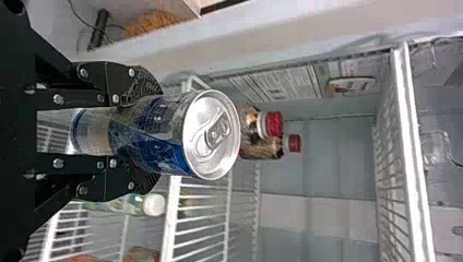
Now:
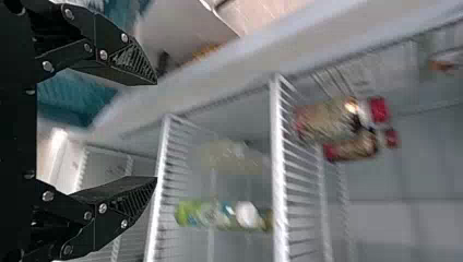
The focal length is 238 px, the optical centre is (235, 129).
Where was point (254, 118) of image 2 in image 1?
hidden
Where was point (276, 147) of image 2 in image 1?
hidden
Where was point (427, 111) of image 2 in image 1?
[333, 120]
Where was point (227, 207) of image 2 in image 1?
[137, 198]
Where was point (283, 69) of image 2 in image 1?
[201, 69]
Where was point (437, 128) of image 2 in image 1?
[338, 136]
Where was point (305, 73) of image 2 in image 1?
[219, 76]
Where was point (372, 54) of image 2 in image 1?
[279, 69]
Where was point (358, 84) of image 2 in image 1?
[272, 91]
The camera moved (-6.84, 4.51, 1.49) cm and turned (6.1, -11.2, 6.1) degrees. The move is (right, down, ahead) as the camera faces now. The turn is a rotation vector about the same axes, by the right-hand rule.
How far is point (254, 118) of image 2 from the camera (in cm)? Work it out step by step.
In image 1: hidden, so can't triangulate
Depth by eye ≈ 57.1 cm
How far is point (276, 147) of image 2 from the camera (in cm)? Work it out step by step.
In image 1: hidden, so can't triangulate
Depth by eye ≈ 33.2 cm
